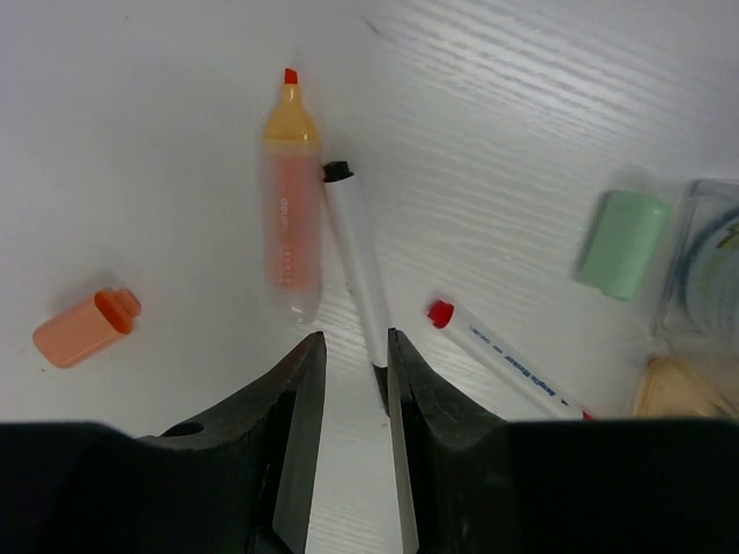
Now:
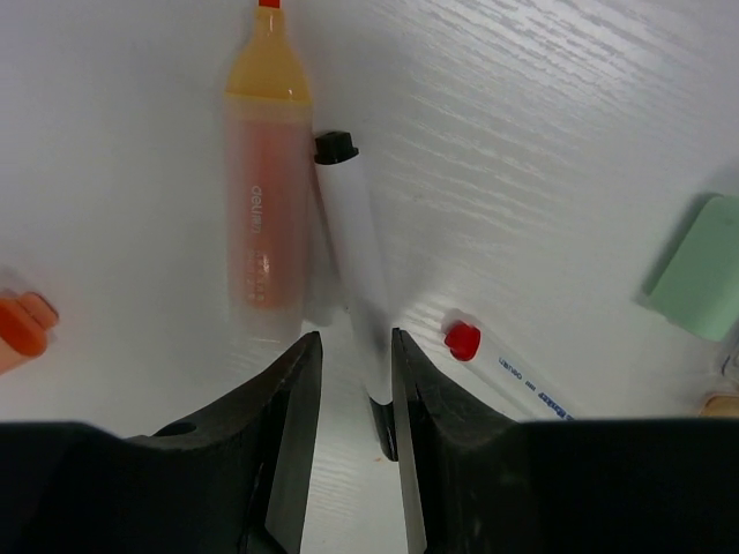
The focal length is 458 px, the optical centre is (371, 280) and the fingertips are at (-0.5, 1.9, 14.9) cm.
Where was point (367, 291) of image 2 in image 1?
[364, 277]
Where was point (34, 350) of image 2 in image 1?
[125, 330]
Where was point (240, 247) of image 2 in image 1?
[273, 243]
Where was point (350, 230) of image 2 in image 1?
[349, 227]
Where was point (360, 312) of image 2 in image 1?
[360, 294]
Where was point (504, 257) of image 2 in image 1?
[465, 247]
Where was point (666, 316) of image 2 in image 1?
[600, 289]
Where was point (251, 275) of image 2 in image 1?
[281, 263]
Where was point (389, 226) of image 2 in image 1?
[379, 227]
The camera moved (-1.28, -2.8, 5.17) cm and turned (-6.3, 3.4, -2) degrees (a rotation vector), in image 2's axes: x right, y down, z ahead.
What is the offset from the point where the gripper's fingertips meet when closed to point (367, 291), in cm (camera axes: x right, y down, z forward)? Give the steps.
Match in image 1: (364, 277)
Lens distortion: small
Corrected for the turn = (364, 277) rotated by (6.3, -3.4, 2) degrees = (338, 226)
Disparity in y = 226 - 291 = -65 px
Pixels from centre = 226 - 280 = -54 px
Depth = (focal length · move down - pixels from centre · move ahead) / disparity = (458 · (-2.8) - (-54) · 5.17) / (-65) = (-1282.4 - (-279.18)) / (-65) = -1003.22 / (-65) = 15.4 cm
Right of the camera = (x - centre x) · depth / focal length = (367 - 371) · 15.4 / 458 = -0.1 cm
Down from the camera = (y - centre y) · depth / focal length = (291 - 280) · 15.4 / 458 = 0.4 cm
Offset = (right, down, depth) - fingertips = (-0.1, 0.4, 15.4) - (-0.5, 1.9, 14.9) = (0.4, -1.5, 0.5) cm
Is that point where the fingertips would close? maybe
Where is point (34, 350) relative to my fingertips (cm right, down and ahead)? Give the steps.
Match in image 1: (125, 330)
Lens distortion: small
Corrected for the turn = (125, 330) rotated by (6.3, -3.4, 2) degrees = (89, 271)
Disparity in y = 271 - 350 = -79 px
Pixels from centre = 271 - 280 = -9 px
Depth = (focal length · move down - pixels from centre · move ahead) / disparity = (458 · (-2.8) - (-9) · 5.17) / (-79) = (-1282.4 - (-46.53)) / (-79) = -1235.87 / (-79) = 15.6 cm
Right of the camera ≈ -11.7 cm
Down from the camera ≈ 2.4 cm
Offset = (right, down, depth) - fingertips = (-11.7, 2.4, 15.6) - (-0.5, 1.9, 14.9) = (-11.2, 0.5, 0.7) cm
Is that point where the fingertips would close? no
